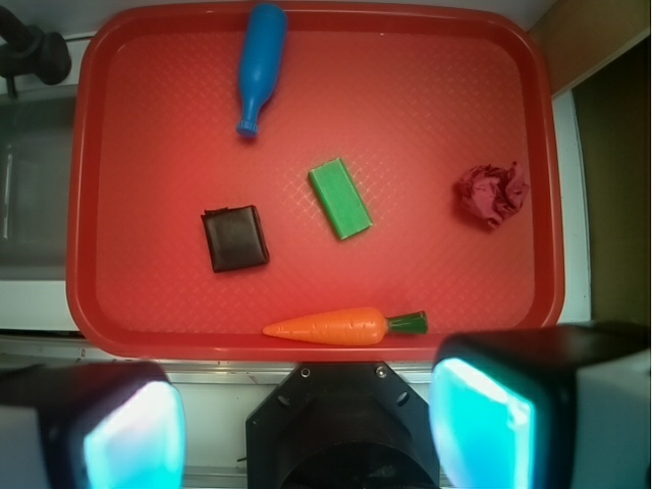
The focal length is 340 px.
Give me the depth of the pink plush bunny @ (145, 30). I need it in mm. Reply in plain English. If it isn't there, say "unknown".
unknown
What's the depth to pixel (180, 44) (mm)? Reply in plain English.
Depth: 291 mm.
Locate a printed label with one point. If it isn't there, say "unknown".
unknown
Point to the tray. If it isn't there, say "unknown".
(306, 40)
